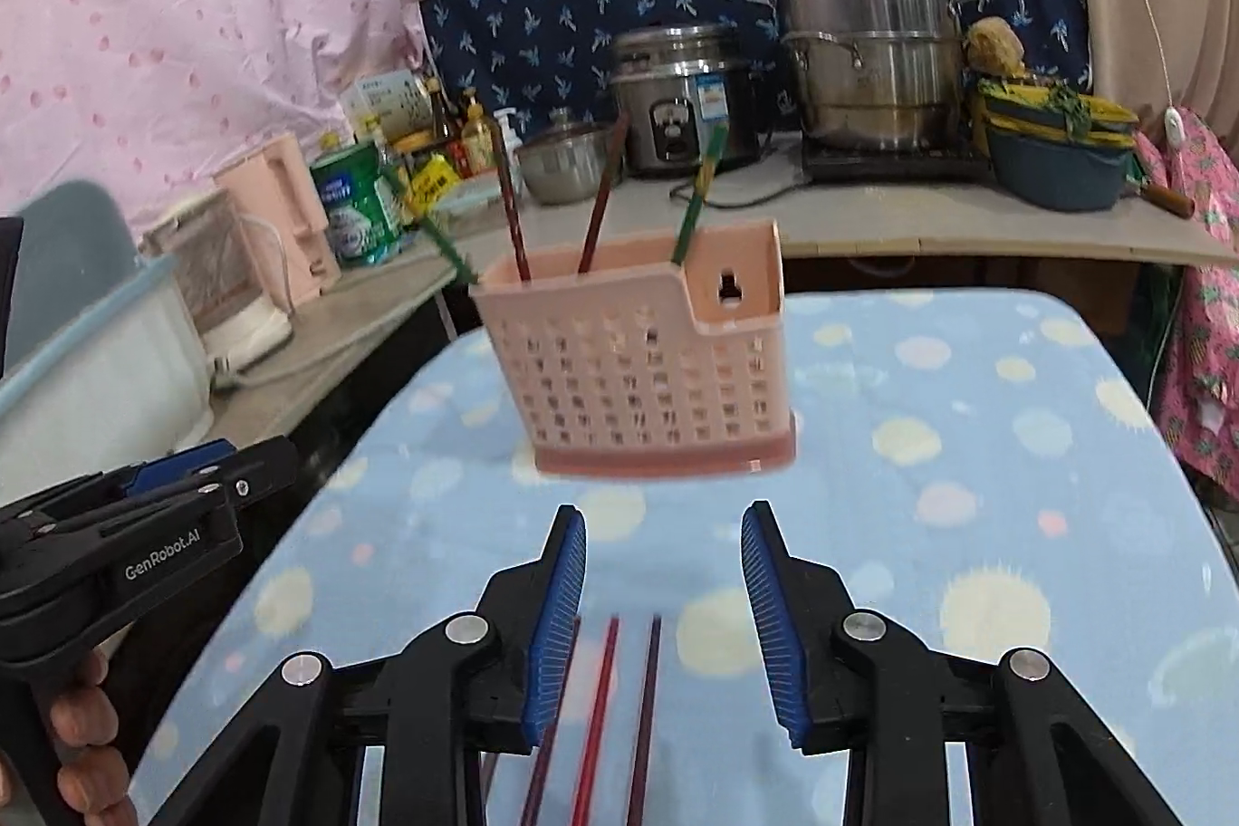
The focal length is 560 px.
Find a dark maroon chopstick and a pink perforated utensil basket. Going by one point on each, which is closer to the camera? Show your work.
Dark maroon chopstick: pixel (535, 799), depth ≈ 20.1 cm
Pink perforated utensil basket: pixel (641, 366), depth ≈ 32.9 cm
Depths: 20.1 < 32.9
Closer to the camera: dark maroon chopstick
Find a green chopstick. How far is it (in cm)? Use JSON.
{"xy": [682, 243], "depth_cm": 33.3}
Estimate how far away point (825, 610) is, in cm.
8.0
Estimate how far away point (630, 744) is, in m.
0.22
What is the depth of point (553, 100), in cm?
116.2
